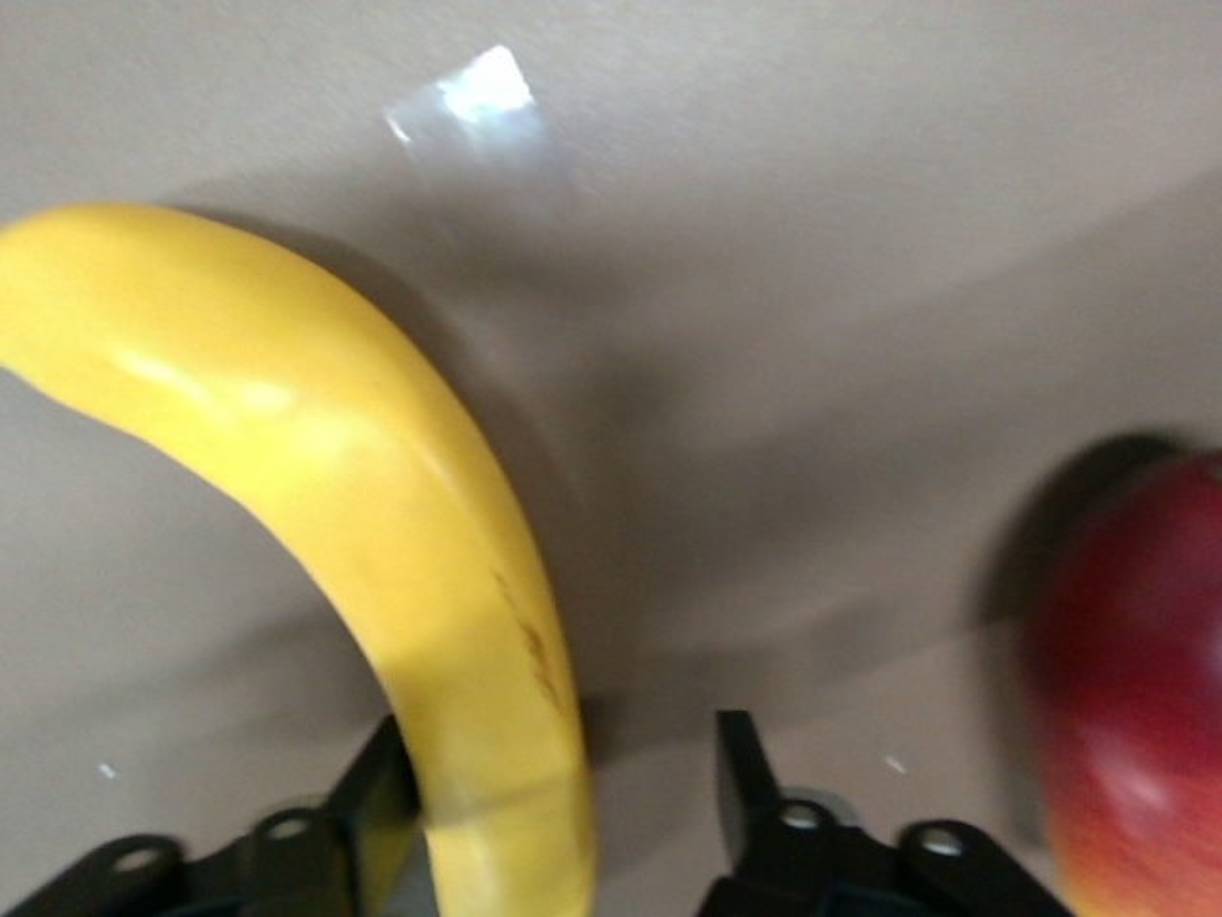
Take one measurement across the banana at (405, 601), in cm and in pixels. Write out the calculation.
Real size ≈ 14.8 cm
Edges: (86, 205), (593, 834)
Size in pixels = √((593 − 86)² + (834 − 205)²) = 808 px
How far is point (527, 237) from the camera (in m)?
0.137
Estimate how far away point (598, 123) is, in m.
0.131
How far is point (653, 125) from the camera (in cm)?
13.1
